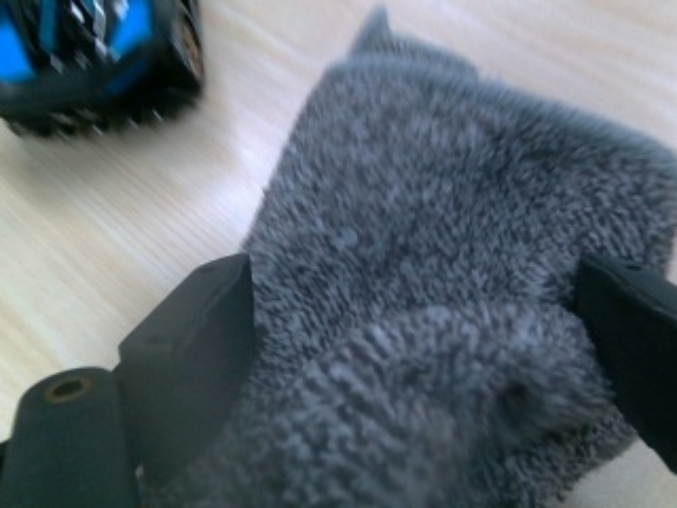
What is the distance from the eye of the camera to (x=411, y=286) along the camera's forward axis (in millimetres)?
103

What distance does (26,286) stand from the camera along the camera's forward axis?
140 millimetres

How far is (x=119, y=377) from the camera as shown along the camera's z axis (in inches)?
2.58

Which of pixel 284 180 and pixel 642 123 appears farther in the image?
pixel 642 123

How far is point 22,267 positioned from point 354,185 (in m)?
0.104

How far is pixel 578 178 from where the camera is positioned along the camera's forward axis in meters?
0.102

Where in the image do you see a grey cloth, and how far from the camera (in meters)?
(453, 276), 0.102 meters

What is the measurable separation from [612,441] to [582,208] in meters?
0.049

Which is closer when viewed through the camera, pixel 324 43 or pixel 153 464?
pixel 153 464

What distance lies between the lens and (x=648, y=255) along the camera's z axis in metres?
0.094

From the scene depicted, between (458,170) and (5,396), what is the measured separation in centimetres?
13.3

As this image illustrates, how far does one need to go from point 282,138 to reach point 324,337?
2.98 inches

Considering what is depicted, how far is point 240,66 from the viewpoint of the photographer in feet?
0.532

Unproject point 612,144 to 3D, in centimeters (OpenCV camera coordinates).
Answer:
(6.3, -2.5, 10.1)

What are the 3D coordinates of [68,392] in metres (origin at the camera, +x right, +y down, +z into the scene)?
(-0.036, 0.018, 0.063)

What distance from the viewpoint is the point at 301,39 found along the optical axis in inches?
6.47

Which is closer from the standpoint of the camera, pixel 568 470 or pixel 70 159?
pixel 568 470

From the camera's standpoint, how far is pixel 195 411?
0.071 metres
